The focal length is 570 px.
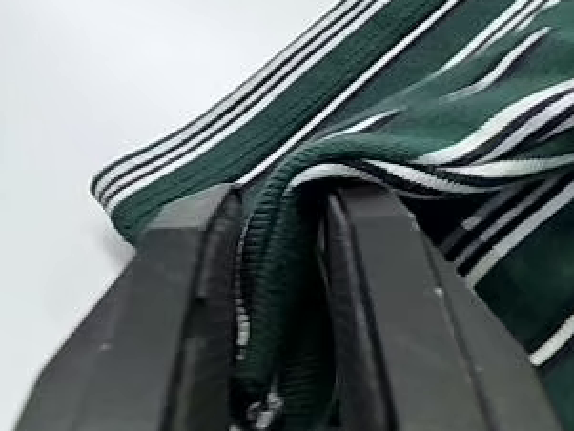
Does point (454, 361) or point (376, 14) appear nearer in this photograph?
point (454, 361)

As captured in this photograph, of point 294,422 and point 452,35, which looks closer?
point 294,422

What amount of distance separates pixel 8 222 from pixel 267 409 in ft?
0.43

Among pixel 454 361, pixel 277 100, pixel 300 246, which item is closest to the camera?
pixel 454 361

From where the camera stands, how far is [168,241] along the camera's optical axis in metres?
0.07

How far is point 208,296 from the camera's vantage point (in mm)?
70

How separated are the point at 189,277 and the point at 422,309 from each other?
0.088 feet

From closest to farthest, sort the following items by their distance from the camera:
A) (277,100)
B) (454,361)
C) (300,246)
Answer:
(454,361), (300,246), (277,100)

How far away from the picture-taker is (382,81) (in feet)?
0.59

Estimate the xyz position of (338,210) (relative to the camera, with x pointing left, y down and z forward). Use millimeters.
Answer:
(-7, -1, 82)

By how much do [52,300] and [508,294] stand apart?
0.12m

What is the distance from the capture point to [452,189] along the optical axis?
9.4 centimetres

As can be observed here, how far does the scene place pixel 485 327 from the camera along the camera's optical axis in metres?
0.07

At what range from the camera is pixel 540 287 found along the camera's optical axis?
4.86 inches

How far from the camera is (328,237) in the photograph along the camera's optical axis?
8.3 centimetres

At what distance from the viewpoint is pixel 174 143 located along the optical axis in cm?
17.5

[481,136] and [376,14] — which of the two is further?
[376,14]

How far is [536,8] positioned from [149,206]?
138mm

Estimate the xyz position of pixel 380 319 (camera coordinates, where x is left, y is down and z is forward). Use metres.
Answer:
(-0.010, 0.011, 0.064)

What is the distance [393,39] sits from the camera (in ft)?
0.63

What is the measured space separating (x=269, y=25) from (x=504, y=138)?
0.13 m

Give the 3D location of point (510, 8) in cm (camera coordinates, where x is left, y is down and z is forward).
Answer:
(-7.2, -6.8, 19.0)

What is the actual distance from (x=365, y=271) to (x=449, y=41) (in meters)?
0.14
